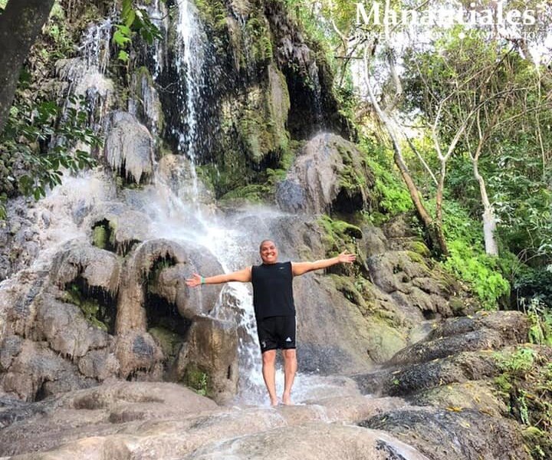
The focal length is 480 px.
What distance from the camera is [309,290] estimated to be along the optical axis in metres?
9.55

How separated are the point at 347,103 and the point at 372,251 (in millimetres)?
8076

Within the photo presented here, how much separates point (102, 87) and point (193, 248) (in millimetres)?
6890

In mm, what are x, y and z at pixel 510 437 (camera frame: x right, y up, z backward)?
(2011, -1781, -4164)

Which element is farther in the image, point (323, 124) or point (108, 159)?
point (323, 124)

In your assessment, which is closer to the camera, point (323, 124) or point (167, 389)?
point (167, 389)

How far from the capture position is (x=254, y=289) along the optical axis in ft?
15.6

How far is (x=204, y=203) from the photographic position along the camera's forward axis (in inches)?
524

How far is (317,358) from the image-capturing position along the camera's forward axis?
8.57 meters

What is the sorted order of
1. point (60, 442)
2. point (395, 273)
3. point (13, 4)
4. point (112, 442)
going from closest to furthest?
point (13, 4) → point (112, 442) → point (60, 442) → point (395, 273)

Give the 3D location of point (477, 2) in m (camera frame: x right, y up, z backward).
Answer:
(7.57, 8.55, -18.25)

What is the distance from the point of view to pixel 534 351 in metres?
5.48

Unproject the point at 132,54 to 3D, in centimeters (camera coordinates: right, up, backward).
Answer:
(-433, 528, -1462)

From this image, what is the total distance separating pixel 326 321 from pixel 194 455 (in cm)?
655

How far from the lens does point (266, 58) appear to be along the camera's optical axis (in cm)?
1561

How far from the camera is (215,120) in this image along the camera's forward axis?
15.4 m

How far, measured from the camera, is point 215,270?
8.62m

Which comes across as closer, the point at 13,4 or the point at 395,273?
the point at 13,4

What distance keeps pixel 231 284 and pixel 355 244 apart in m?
4.29

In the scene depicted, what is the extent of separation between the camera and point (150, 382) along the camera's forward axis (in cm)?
585

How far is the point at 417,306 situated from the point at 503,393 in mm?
6109

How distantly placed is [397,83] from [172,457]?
55.8 ft

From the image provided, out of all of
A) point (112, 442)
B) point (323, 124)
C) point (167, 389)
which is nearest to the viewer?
point (112, 442)
